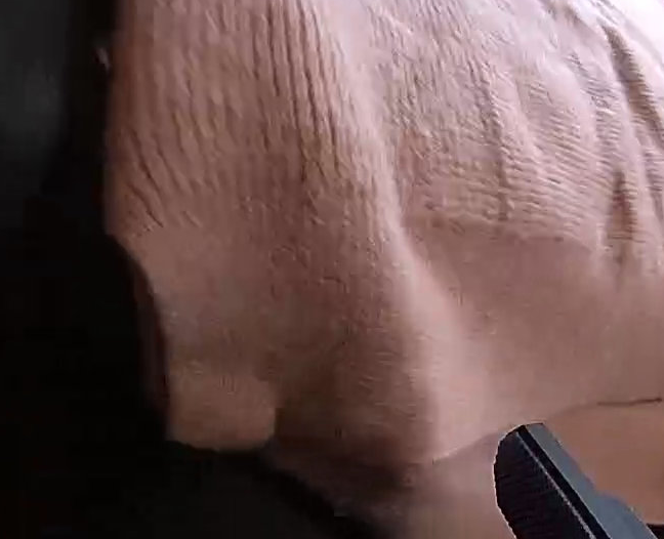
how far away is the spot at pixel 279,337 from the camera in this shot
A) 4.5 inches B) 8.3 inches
A
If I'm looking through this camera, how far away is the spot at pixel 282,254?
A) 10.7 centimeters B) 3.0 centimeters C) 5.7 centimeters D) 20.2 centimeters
A
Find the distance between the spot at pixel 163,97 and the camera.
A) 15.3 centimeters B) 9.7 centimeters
B
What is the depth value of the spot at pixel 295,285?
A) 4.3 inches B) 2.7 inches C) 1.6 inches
A
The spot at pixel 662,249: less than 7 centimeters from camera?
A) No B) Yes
A
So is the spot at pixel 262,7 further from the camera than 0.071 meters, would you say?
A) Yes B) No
A
